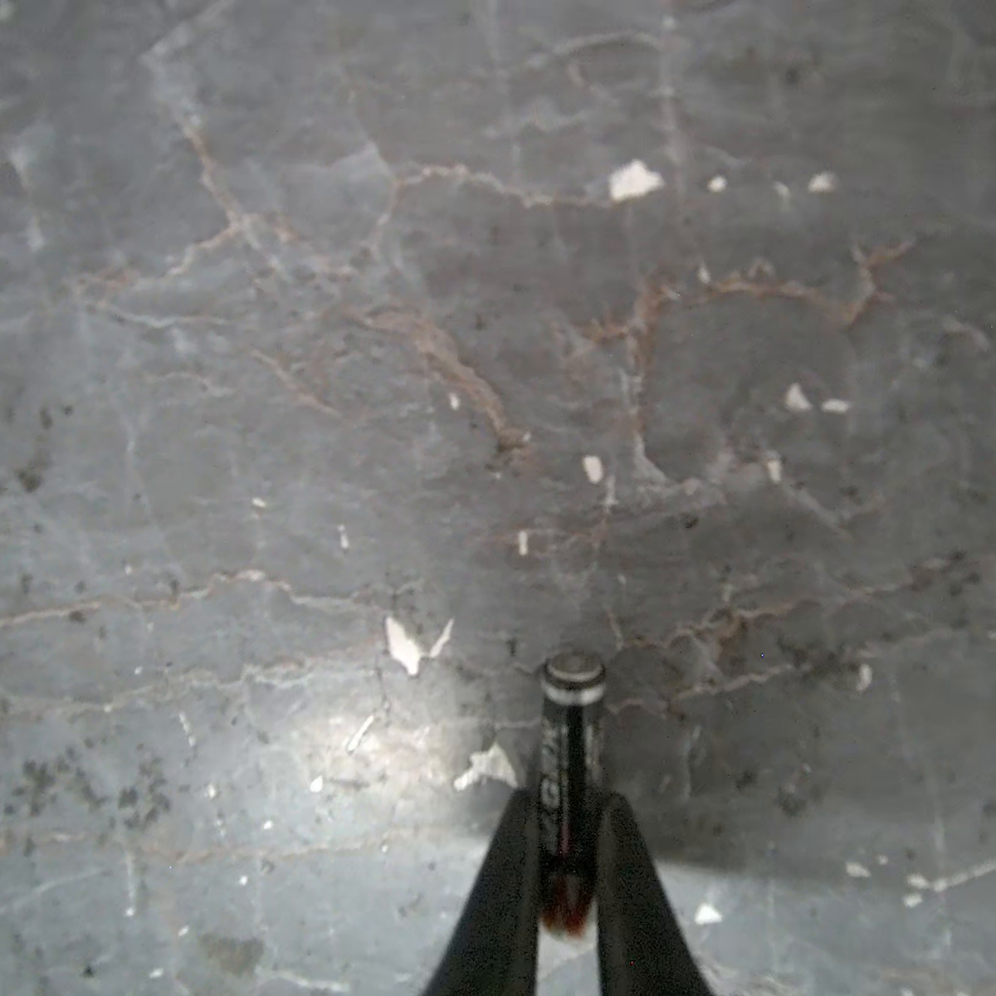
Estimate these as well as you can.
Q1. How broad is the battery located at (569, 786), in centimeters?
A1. 1.1

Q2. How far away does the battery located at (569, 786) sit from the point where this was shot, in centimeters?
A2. 9.1

